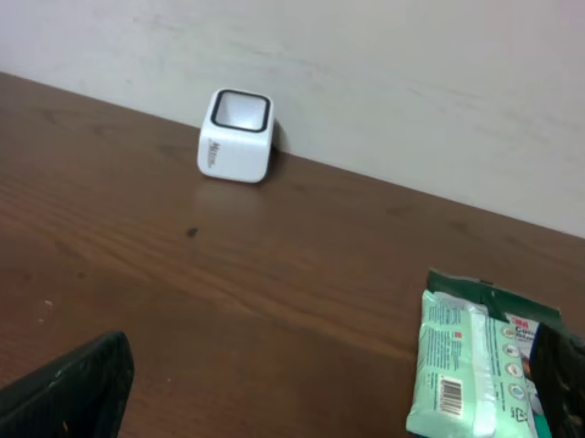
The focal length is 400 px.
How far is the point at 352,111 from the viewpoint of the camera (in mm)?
578

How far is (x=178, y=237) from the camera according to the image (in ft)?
1.330

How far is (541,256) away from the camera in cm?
49.7

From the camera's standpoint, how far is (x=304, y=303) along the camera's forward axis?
353 mm

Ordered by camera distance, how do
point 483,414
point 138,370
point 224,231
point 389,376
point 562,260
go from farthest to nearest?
point 562,260 → point 224,231 → point 389,376 → point 138,370 → point 483,414

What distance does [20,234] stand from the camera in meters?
0.371

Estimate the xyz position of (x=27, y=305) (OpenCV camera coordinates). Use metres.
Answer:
(-0.194, 0.064, 0.306)

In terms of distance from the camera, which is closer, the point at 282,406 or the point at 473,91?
the point at 282,406

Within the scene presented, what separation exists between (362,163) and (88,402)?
1.849 ft

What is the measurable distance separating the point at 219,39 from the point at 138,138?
7.36 inches

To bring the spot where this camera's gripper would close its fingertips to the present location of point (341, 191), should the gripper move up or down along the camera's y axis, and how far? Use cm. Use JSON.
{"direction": "up", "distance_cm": 7.3}

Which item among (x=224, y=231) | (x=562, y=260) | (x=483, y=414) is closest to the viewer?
(x=483, y=414)

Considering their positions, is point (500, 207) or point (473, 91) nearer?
point (473, 91)

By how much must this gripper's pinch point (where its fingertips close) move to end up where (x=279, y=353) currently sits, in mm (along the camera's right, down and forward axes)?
(-17, 68, 209)

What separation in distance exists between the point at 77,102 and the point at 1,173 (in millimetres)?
254

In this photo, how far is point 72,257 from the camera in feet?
1.173

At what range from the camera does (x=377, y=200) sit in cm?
55.4

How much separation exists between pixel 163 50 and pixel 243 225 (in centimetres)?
35.2

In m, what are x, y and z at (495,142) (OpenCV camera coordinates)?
(0.289, -0.108, 0.538)

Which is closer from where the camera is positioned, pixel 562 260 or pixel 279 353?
pixel 279 353

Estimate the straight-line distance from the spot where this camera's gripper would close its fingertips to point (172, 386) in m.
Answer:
0.209

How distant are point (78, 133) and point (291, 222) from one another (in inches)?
13.11

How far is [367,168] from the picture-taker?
61.3 centimetres

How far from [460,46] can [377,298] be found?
13.89 inches

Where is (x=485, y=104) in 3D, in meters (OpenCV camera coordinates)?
(0.265, -0.158, 0.519)

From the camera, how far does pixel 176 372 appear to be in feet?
0.910

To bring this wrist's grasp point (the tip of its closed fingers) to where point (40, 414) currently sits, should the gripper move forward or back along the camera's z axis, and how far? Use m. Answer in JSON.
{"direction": "back", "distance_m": 0.024}
